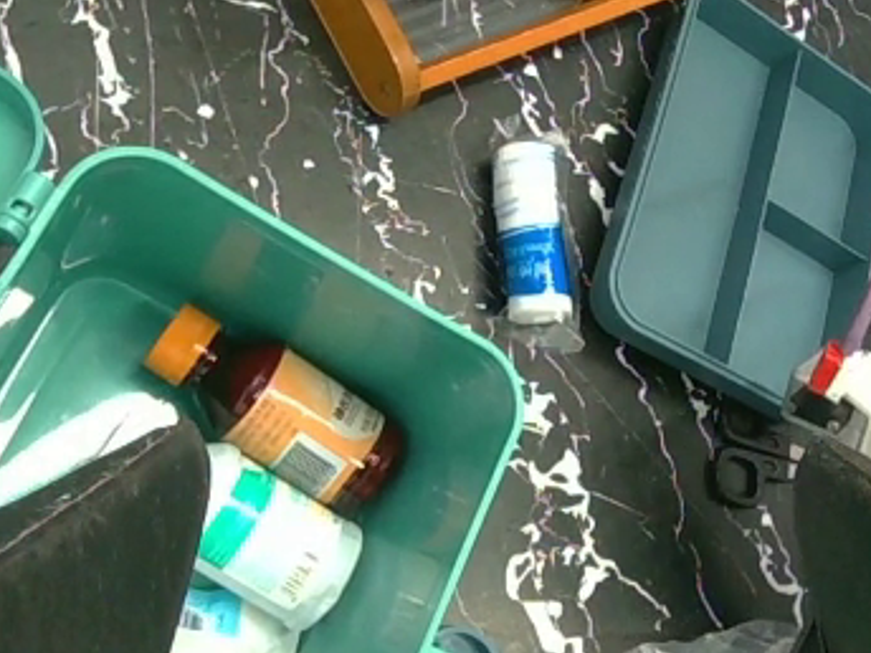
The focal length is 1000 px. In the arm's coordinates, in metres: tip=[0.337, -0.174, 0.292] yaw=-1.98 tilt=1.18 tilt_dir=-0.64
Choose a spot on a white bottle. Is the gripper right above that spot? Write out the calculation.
White bottle: at (274, 545)
Spot straight below the gripper: (163, 531)
Error right in the picture ≈ 0.031 m
Error up in the picture ≈ -0.006 m
Picture right, in the arm's axes = (cos(yaw), sin(yaw)) = (cos(-1.98), sin(-1.98)) = (-0.398, -0.917)
Picture up, in the arm's axes = (-sin(yaw), cos(yaw)) = (0.917, -0.398)
Move = error right × picture right + error up × picture up = 0.031 × (-0.398, -0.917) + (-0.006) × (0.917, -0.398) = (-0.018, -0.026) m
New position = tip + move = (0.337, -0.174) + (-0.018, -0.026) = (0.319, -0.200) m
Distance to move = √((-0.018)² + (-0.026)²) = 0.032 m
Lined up (within 0.02 m)? 0.032 ≥ 0.02, so no
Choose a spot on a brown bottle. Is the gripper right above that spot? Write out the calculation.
Brown bottle: at (279, 408)
Spot straight below the gripper: (163, 531)
Error right in the picture ≈ 0.029 m
Error up in the picture ≈ 0.043 m
Picture right, in the arm's axes = (cos(yaw), sin(yaw)) = (cos(-1.98), sin(-1.98)) = (-0.398, -0.917)
Picture up, in the arm's axes = (-sin(yaw), cos(yaw)) = (0.917, -0.398)
Move = error right × picture right + error up × picture up = 0.029 × (-0.398, -0.917) + 0.043 × (0.917, -0.398) = (0.028, -0.044) m
New position = tip + move = (0.337, -0.174) + (0.028, -0.044) = (0.365, -0.218) m
Distance to move = √(0.028² + (-0.044)²) = 0.052 m
Lined up (within 0.02 m)? 0.052 ≥ 0.02, so no
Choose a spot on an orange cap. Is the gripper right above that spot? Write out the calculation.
Orange cap: at (178, 350)
Spot straight below the gripper: (163, 531)
Error right in the picture ≈ -0.007 m
Error up in the picture ≈ 0.064 m
Picture right, in the arm's axes = (cos(yaw), sin(yaw)) = (cos(-1.98), sin(-1.98)) = (-0.398, -0.917)
Picture up, in the arm's axes = (-sin(yaw), cos(yaw)) = (0.917, -0.398)
Move = error right × picture right + error up × picture up = -0.007 × (-0.398, -0.917) + 0.064 × (0.917, -0.398) = (0.061, -0.019) m
New position = tip + move = (0.337, -0.174) + (0.061, -0.019) = (0.398, -0.193) m
Distance to move = √(0.061² + (-0.019)²) = 0.064 m
Lined up (within 0.02 m)? 0.064 ≥ 0.02, so no
